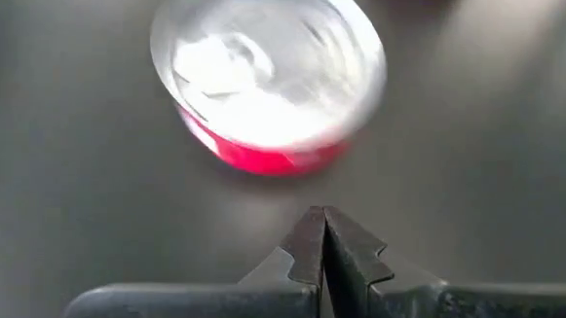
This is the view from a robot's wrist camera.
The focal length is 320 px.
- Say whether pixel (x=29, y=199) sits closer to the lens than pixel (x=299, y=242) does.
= No
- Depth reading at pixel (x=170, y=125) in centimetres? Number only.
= 14.5
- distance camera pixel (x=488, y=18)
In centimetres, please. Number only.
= 18.8
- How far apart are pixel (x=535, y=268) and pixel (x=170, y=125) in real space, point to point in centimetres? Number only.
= 17.8
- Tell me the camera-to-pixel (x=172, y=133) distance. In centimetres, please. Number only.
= 14.4
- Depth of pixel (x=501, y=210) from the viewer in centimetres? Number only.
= 14.5
